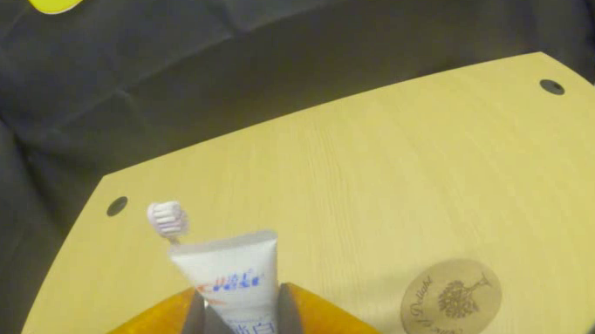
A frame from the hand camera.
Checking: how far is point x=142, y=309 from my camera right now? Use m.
It's about 0.259 m away.

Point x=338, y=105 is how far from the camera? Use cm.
The camera is 51.8 cm from point x=338, y=105.

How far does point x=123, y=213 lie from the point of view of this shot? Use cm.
Approximately 45.0 cm.

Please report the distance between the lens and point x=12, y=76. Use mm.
Approximately 413 mm.

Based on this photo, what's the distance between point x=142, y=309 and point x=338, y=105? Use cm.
Just about 49.0 cm.

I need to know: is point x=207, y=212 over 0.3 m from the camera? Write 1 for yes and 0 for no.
1

